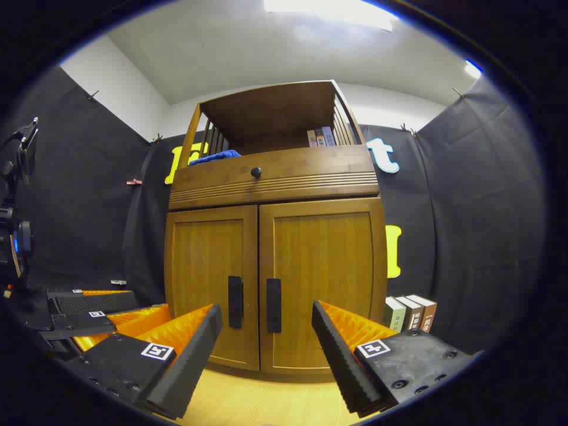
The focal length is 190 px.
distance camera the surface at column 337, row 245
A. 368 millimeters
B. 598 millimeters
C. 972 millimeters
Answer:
A
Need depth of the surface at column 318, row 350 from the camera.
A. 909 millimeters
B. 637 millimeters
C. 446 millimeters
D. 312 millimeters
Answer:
D
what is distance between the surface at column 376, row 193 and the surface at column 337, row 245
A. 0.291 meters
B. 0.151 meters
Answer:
B
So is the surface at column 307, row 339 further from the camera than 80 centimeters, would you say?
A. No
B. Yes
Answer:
A
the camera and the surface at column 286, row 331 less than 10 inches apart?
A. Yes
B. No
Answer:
B
